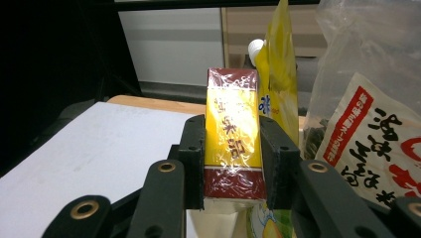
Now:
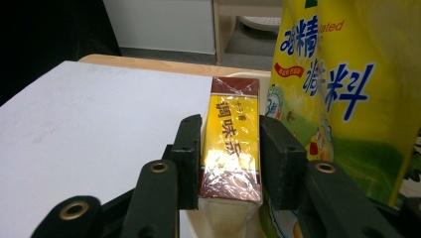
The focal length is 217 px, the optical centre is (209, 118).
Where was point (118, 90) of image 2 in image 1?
[141, 128]
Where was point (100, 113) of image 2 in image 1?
[127, 147]
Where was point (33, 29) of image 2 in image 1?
[66, 67]
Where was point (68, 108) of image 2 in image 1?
[101, 142]
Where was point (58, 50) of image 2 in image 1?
[84, 84]
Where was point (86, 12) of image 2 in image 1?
[112, 52]
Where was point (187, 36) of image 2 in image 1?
[199, 71]
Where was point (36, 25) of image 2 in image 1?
[69, 64]
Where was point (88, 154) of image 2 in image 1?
[117, 181]
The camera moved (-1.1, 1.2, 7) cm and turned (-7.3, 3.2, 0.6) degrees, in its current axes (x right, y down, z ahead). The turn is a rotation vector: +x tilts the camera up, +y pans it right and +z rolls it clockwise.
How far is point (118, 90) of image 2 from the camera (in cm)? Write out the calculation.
Same point in image 1: (141, 128)
Lens distortion: small
With the camera's turn undone = (141, 128) rotated by (7.3, -3.2, -0.6) degrees = (127, 101)
Shift in y = 101 - 90 = 11 px
Pixels from centre = 101 - 118 = -17 px
Depth = (focal length · move down - pixels from centre · move ahead) / shift = (217 · 1.2 - (-17) · 7) / 11 = (260.4 - (-119)) / 11 = 379.4 / 11 = 34.5 cm
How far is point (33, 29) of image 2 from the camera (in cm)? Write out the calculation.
Same point in image 1: (66, 67)
Lens distortion: small
With the camera's turn undone = (66, 67) rotated by (7.3, -3.2, -0.6) degrees = (41, 36)
Shift in x = 41 - 33 = 8 px, too small to triangulate
Depth by eye ≈ 115.3 cm
